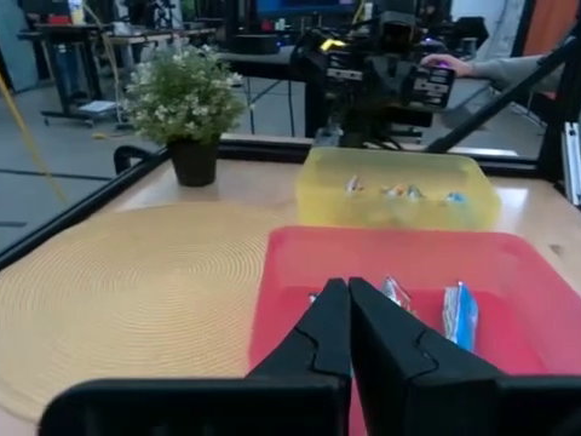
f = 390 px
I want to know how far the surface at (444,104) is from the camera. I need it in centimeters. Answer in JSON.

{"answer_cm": 55.9}

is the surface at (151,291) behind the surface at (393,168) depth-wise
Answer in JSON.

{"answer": false}

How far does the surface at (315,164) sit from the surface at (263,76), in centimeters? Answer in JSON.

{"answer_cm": 67.1}

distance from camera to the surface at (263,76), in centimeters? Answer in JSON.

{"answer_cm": 117.0}

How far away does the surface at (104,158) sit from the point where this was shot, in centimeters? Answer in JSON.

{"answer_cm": 310.5}

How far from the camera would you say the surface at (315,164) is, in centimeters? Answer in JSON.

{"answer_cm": 60.1}

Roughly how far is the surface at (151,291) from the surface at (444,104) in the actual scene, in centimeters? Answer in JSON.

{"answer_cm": 46.3}

